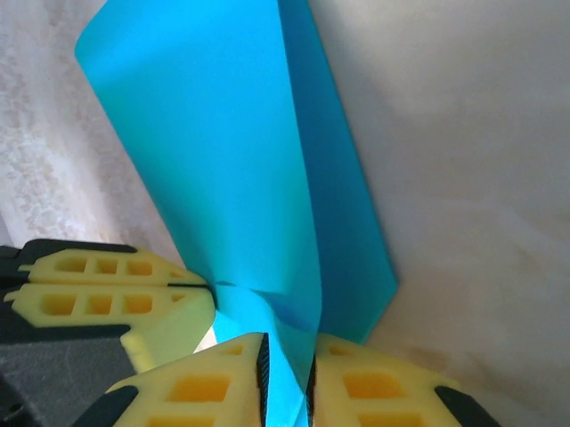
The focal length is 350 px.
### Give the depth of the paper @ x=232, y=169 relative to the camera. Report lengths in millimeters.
104 mm

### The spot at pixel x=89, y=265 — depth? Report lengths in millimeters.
131 mm

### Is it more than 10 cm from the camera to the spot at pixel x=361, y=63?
no

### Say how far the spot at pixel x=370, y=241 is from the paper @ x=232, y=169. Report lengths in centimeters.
4.7 cm

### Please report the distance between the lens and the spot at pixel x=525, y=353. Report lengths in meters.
0.066 m

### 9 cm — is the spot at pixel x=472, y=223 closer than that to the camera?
yes

